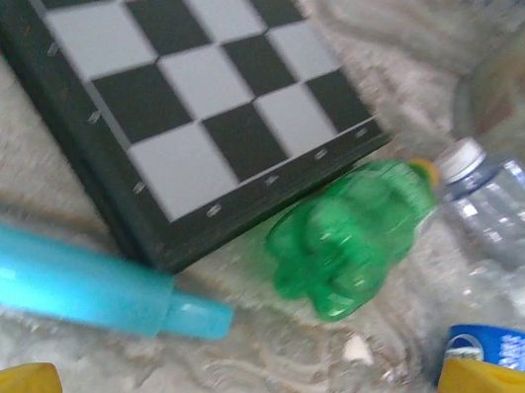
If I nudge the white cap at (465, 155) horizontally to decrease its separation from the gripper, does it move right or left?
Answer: Left.
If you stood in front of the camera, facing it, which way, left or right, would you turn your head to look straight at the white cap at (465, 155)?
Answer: Left.
